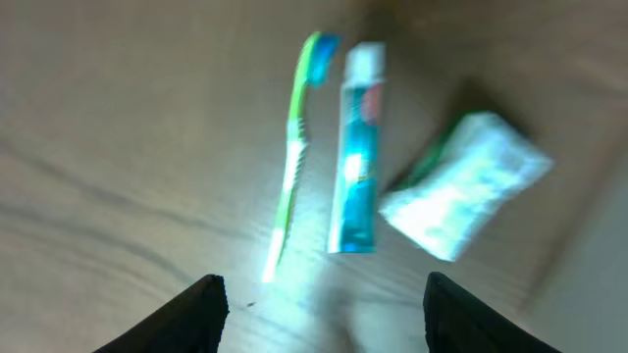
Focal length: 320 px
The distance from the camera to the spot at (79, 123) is 246 millimeters.
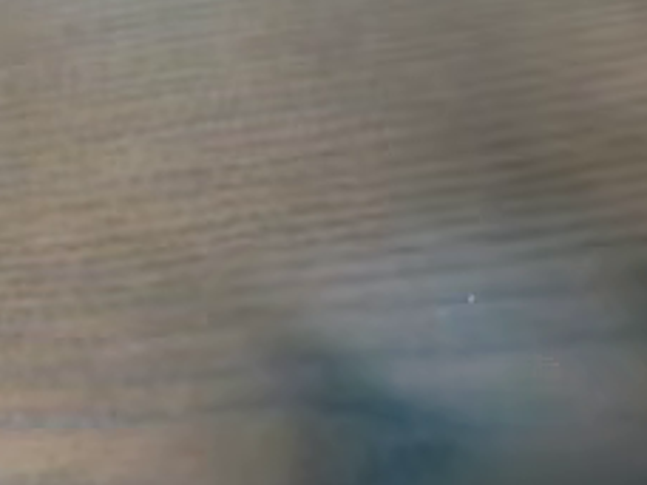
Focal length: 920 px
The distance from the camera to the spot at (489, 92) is 239 millimeters.
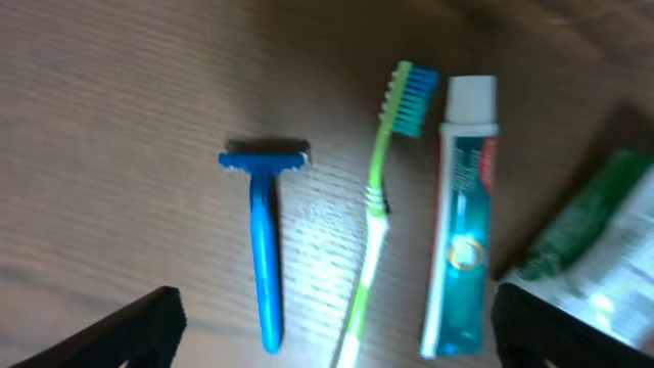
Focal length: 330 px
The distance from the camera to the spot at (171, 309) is 89 millimeters.
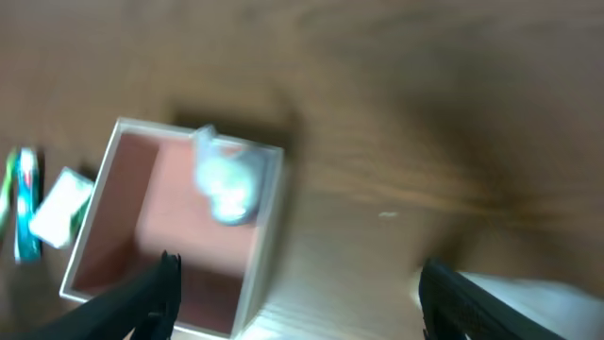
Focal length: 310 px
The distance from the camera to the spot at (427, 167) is 392 millimeters.
